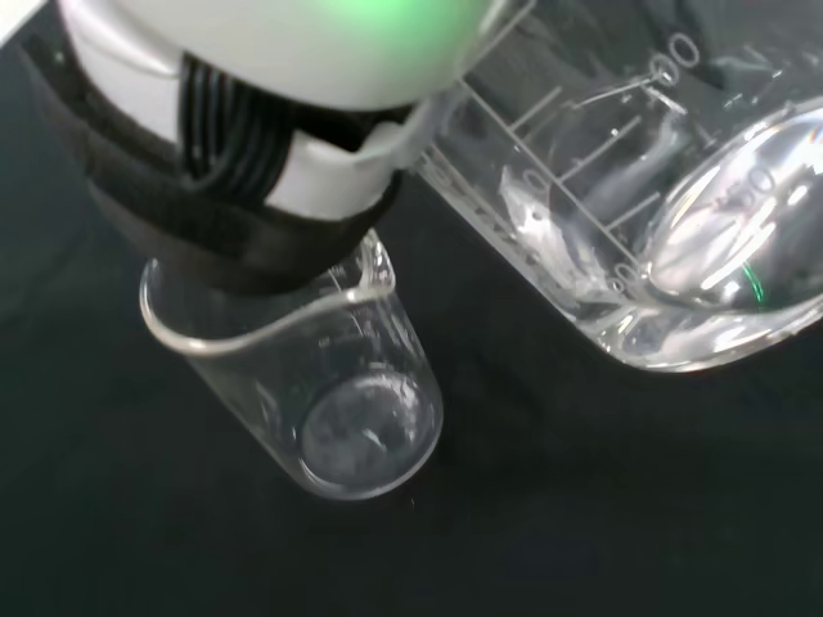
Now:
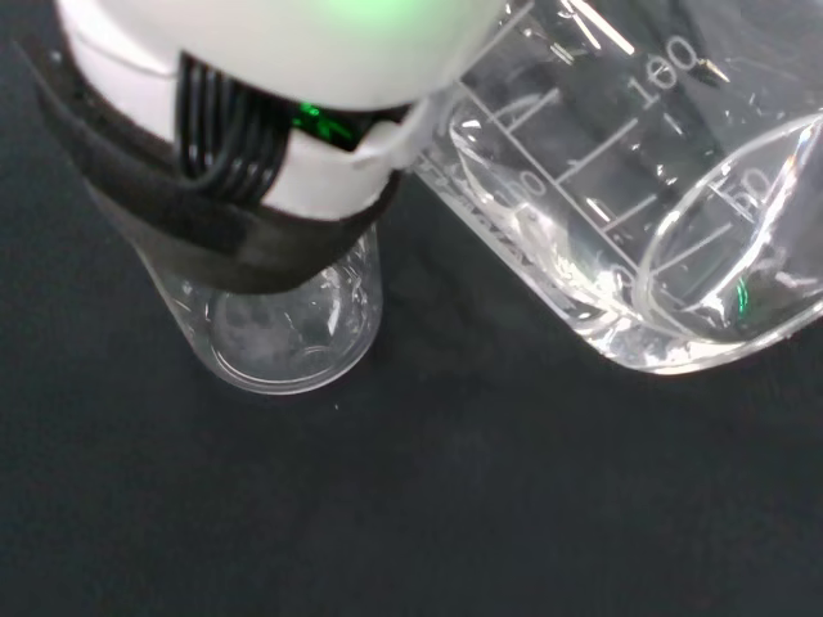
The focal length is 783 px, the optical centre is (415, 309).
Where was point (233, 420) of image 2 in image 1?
[325, 526]
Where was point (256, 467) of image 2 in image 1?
[347, 565]
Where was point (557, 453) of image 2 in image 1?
[617, 516]
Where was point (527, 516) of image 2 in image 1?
[594, 579]
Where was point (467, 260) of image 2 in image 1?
[516, 351]
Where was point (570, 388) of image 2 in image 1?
[623, 454]
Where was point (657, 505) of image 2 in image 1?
[720, 553]
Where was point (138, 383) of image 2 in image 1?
[245, 505]
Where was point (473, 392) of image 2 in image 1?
[533, 470]
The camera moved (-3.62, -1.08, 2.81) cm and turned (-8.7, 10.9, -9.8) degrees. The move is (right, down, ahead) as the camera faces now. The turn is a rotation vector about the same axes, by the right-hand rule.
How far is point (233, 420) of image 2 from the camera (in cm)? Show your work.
Same point in image 1: (325, 526)
Lens distortion: small
With the camera's turn undone = (325, 526) rotated by (8.7, -10.9, 9.8) degrees = (147, 378)
Shift in x = 147 − 233 = -86 px
Pixels from centre = 147 − 415 = -268 px
Depth = (focal length × move right − pixels from centre × move ahead) / shift = (783 × (-3.62) − (-268) × 2.81) / (-86) = (-2834.46 − (-753.08)) / (-86) = -2081.38 / (-86) = 24.2 cm
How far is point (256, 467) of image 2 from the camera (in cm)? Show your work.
Same point in image 1: (347, 565)
Lens distortion: small
With the camera's turn undone = (347, 565) rotated by (8.7, -10.9, 9.8) degrees = (165, 418)
Shift in x = 165 − 256 = -91 px
Pixels from centre = 165 − 415 = -250 px
Depth = (focal length × move right − pixels from centre × move ahead) / shift = (783 × (-3.62) − (-250) × 2.81) / (-91) = (-2834.46 − (-702.5)) / (-91) = -2131.96 / (-91) = 23.4 cm
